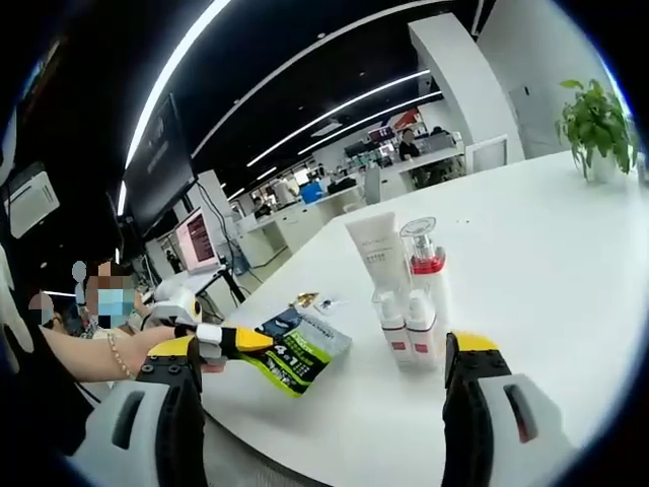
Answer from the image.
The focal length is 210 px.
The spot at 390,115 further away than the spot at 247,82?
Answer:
Yes.
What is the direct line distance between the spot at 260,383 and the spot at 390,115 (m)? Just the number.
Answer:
6.47
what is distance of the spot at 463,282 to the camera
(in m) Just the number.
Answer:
0.31
